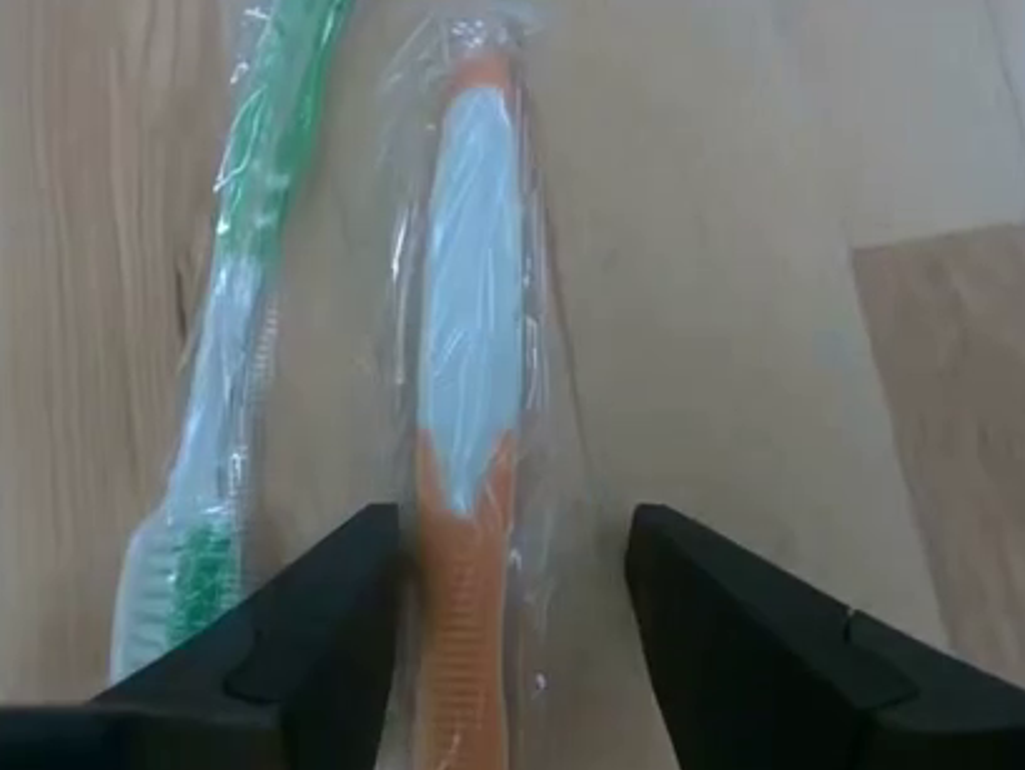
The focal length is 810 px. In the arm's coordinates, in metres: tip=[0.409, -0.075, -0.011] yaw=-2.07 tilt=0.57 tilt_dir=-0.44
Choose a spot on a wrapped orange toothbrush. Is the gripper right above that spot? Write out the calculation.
Wrapped orange toothbrush: pixel (464, 405)
Where the gripper would land: (531, 528)
Offset right in the image ~ -0.009 m
Offset up in the image ~ 0.016 m
Image right, in the arm's axes = (cos(yaw), sin(yaw)) = (cos(-2.07), sin(-2.07)) = (-0.479, -0.878)
Image up, in the arm's axes = (-sin(yaw), cos(yaw)) = (0.878, -0.479)
Move = offset right * image right + offset up * image up = -0.009 * (-0.479, -0.878) + 0.016 * (0.878, -0.479) = (0.018, 0.000) m
Goal = tip + move = (0.409, -0.075) + (0.018, 0.000) = (0.427, -0.075) m
Length of the move = sqrt(0.018**2 + 0.000**2) = 0.018 m
Lined up (within 0.02 m)? 0.018 < 0.02, so yes
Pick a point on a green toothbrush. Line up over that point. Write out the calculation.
Green toothbrush: pixel (246, 327)
Where the gripper would land: (531, 528)
Offset right in the image ~ -0.039 m
Offset up in the image ~ 0.028 m
Image right, in the arm's axes = (cos(yaw), sin(yaw)) = (cos(-2.07), sin(-2.07)) = (-0.479, -0.878)
Image up, in the arm's axes = (-sin(yaw), cos(yaw)) = (0.878, -0.479)
Move = offset right * image right + offset up * image up = -0.039 * (-0.479, -0.878) + 0.028 * (0.878, -0.479) = (0.043, 0.021) m
Goal = tip + move = (0.409, -0.075) + (0.043, 0.021) = (0.452, -0.054) m
Length of the move = sqrt(0.043**2 + 0.021**2) = 0.048 m
Lined up to begin with (within 0.02 m)? 0.048 >= 0.02, so no
